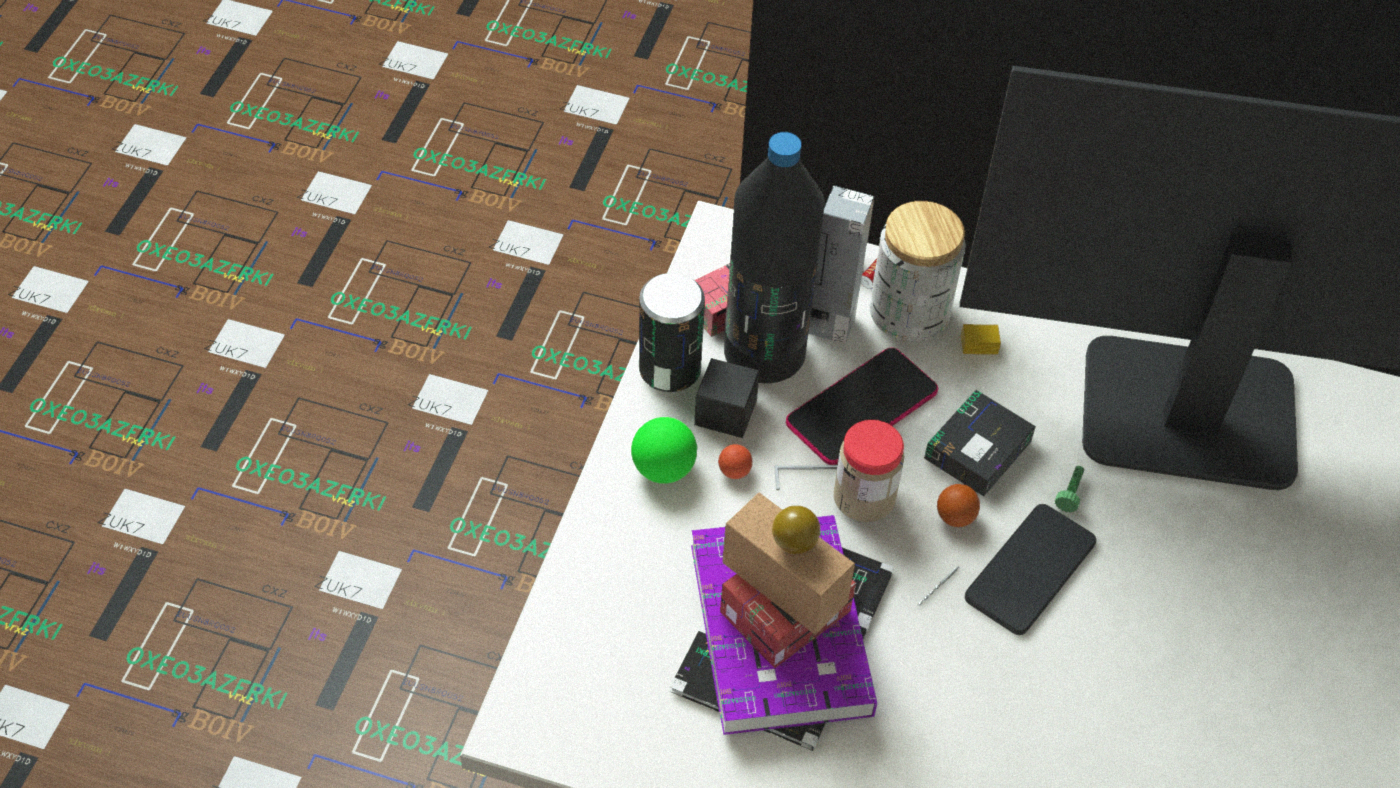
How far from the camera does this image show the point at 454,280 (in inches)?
123.69

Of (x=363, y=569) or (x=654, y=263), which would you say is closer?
(x=363, y=569)

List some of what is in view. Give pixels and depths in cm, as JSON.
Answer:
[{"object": "jar", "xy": [917, 271], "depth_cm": 190.7}, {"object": "hex key", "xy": [798, 467], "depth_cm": 189.3}]

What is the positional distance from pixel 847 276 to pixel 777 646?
42.7 cm

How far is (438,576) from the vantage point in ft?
9.150

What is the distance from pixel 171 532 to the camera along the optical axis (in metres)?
2.820

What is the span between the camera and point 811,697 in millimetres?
1696

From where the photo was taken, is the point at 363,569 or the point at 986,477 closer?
the point at 986,477

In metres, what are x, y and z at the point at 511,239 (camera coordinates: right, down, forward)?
(-0.324, -0.266, 3.202)

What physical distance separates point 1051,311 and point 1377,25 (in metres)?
0.479

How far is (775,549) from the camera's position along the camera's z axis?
1649 mm

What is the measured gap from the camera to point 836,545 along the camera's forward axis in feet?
5.895

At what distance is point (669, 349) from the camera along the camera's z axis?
1.888 meters

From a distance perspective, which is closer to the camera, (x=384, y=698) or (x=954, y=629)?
(x=954, y=629)

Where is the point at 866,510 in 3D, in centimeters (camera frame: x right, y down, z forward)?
(16.4, 11.5, 183.6)

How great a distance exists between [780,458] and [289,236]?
5.066 ft

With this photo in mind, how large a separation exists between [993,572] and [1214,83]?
0.645 meters

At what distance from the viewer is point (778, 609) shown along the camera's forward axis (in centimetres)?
169.1
